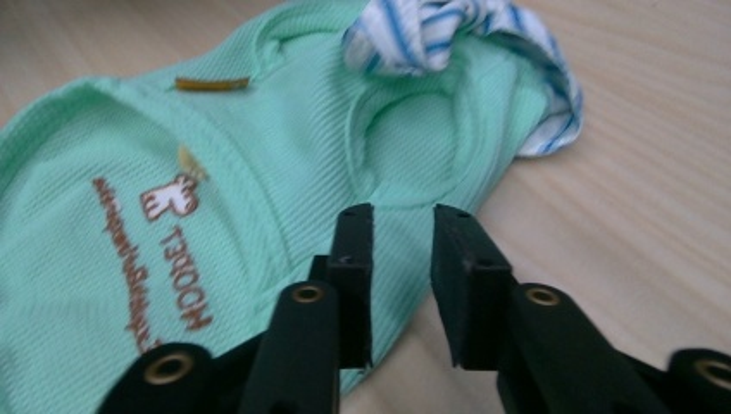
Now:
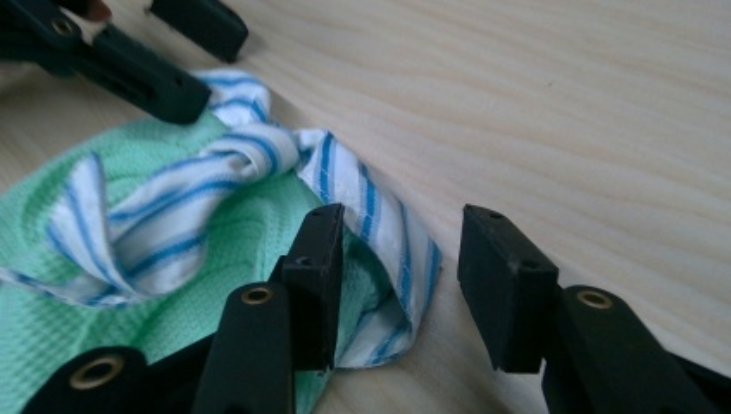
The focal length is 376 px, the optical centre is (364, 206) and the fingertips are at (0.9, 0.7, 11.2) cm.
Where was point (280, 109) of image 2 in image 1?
out of view
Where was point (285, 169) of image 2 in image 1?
[481, 20]
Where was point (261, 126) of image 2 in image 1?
out of view
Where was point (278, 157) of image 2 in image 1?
[479, 8]
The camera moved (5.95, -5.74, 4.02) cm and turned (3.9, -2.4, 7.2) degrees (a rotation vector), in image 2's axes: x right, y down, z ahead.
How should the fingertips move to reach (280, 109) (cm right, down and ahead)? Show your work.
In image 1: out of view, so can't triangulate
Depth ≈ 17.1 cm
Right of the camera = (x - centre x) * depth / focal length = (280 - 364) * 17.1 / 376 = -3.8 cm
Down from the camera = (y - centre y) * depth / focal length = (109 - 206) * 17.1 / 376 = -4.4 cm
Offset = (right, down, depth) - fingertips = (-3.8, -4.4, 17.1) - (0.9, 0.7, 11.2) = (-4.7, -5.1, 5.9) cm
Between the fingers? no
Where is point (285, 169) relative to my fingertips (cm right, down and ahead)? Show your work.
In image 1: (481, 20)
Lens distortion: small
Without the rotation = (481, 20) rotated by (-3.9, 2.4, -7.2) degrees = (472, 35)
Shift in x = 472 - 285 = 187 px
Pixels from centre = 472 - 364 = 108 px
Depth = (focal length * move right - pixels from centre * move ahead) / shift = (376 * 5.95 - 108 * 4.02) / 187 = (2237.2 - 434.16) / 187 = 1803.04 / 187 = 9.6 cm
Right of the camera = (x - centre x) * depth / focal length = (285 - 364) * 9.6 / 376 = -2.0 cm
Down from the camera = (y - centre y) * depth / focal length = (169 - 206) * 9.6 / 376 = -0.9 cm
Offset = (right, down, depth) - fingertips = (-2.0, -0.9, 9.6) - (0.9, 0.7, 11.2) = (-2.9, -1.6, -1.6) cm
Between the fingers? no
